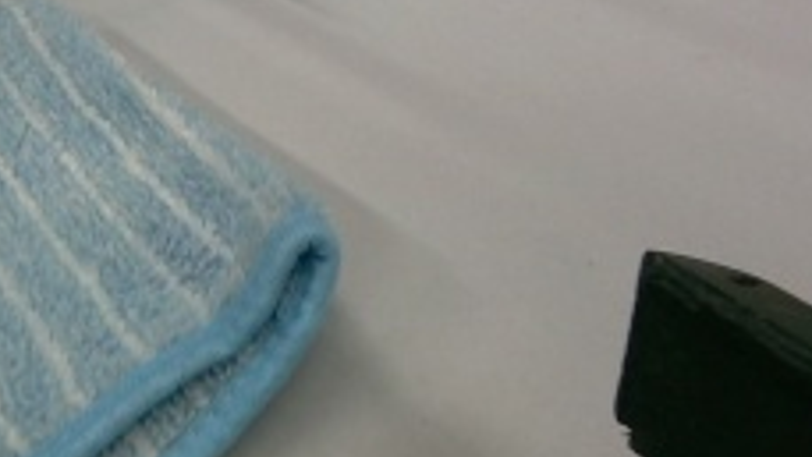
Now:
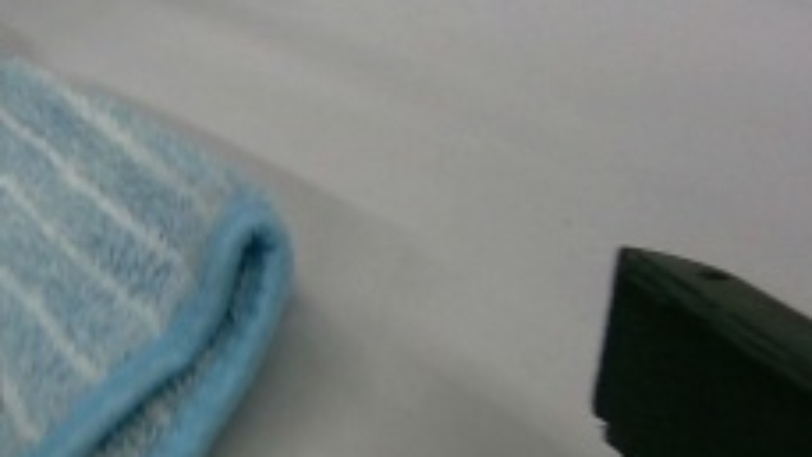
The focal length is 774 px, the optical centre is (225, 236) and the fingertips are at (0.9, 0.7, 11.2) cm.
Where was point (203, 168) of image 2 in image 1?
[265, 174]
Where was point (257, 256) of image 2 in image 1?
[307, 264]
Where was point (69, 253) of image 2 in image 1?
[125, 236]
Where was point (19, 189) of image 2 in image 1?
[80, 168]
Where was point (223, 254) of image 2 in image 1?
[279, 258]
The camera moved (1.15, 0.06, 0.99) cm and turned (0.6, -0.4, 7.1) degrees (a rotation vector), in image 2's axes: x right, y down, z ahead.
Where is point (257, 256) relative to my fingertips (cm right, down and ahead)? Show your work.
Match in image 1: (307, 264)
Lens distortion: small
With the camera's turn undone = (307, 264) rotated by (-0.6, 0.4, -7.1) degrees = (316, 261)
Shift in x = 316 - 257 = 59 px
Pixels from centre = 316 - 225 = 91 px
Depth = (focal length × move right - pixels from centre × move ahead) / shift = (774 × 1.15 - 91 × 0.99) / 59 = (890.1 - 90.09) / 59 = 800.01 / 59 = 13.6 cm
Right of the camera = (x - centre x) × depth / focal length = (257 - 225) × 13.6 / 774 = 0.6 cm
Down from the camera = (y - centre y) × depth / focal length = (256 - 236) × 13.6 / 774 = 0.4 cm
Offset = (right, down, depth) - fingertips = (0.6, 0.4, 13.6) - (0.9, 0.7, 11.2) = (-0.3, -0.3, 2.4) cm
Between the fingers? no
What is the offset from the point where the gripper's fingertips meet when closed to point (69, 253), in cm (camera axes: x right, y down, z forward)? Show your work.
Match in image 1: (125, 236)
Lens distortion: small
With the camera's turn undone = (125, 236) rotated by (-0.6, 0.4, -7.1) degrees = (132, 256)
Shift in x = 132 - 69 = 63 px
Pixels from centre = 132 - 225 = -93 px
Depth = (focal length × move right - pixels from centre × move ahead) / shift = (774 × 1.15 - (-93) × 0.99) / 63 = (890.1 - (-92.07)) / 63 = 982.17 / 63 = 15.6 cm
Right of the camera = (x - centre x) × depth / focal length = (69 - 225) × 15.6 / 774 = -3.1 cm
Down from the camera = (y - centre y) × depth / focal length = (253 - 236) × 15.6 / 774 = 0.3 cm
Offset = (right, down, depth) - fingertips = (-3.1, 0.3, 15.6) - (0.9, 0.7, 11.2) = (-4.0, -0.4, 4.4) cm
Between the fingers? no
